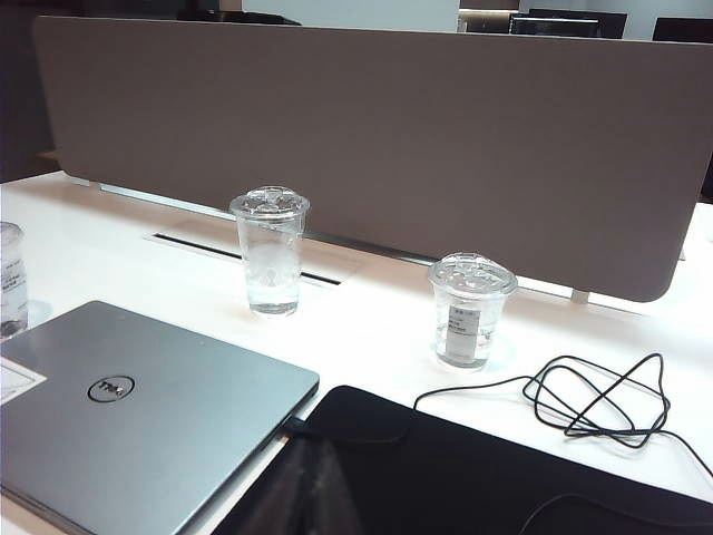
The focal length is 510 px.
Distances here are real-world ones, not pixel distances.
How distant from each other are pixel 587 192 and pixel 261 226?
1.369ft

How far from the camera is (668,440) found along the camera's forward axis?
47.5cm

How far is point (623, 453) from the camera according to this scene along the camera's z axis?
0.46m

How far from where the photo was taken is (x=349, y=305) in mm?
686

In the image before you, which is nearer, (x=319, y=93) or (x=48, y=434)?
(x=48, y=434)

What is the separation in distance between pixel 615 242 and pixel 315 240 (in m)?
0.48

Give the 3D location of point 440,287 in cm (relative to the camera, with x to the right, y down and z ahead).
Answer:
(8.0, 2.2, 52.3)

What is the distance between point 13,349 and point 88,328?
0.235ft

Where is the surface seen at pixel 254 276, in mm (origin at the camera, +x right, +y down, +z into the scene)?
(-134, 14, 626)

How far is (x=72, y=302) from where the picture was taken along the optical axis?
2.174 feet

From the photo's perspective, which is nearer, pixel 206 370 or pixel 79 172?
pixel 206 370

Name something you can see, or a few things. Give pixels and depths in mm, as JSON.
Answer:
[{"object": "laptop", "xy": [146, 414], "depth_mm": 448}]

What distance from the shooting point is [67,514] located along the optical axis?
0.36 metres

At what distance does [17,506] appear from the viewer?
0.38 m

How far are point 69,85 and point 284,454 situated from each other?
94.5 centimetres

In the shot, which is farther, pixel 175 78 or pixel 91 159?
pixel 91 159

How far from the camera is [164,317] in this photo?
0.64 meters

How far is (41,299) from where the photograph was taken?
668 millimetres
